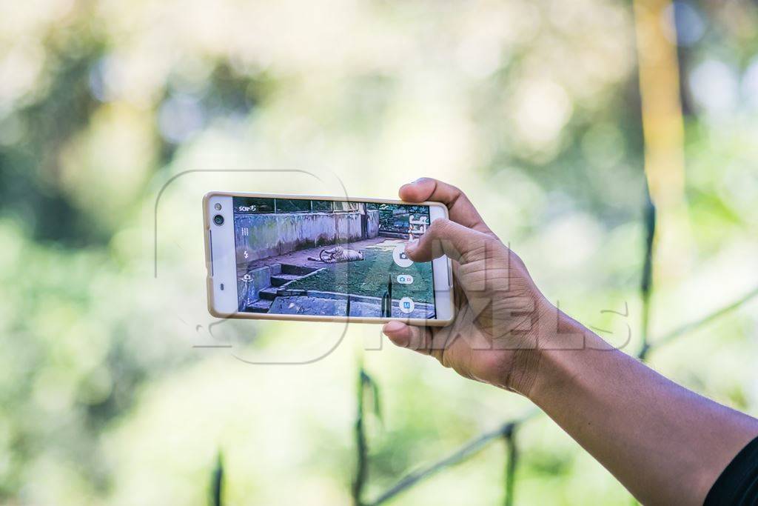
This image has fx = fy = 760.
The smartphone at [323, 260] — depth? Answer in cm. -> Around 51 cm.
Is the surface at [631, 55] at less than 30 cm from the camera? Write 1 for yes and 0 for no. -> 0
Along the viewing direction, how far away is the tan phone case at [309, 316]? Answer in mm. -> Around 505 mm.
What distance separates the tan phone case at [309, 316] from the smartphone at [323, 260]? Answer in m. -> Around 0.04 m.
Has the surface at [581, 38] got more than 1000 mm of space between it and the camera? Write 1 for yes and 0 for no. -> 0
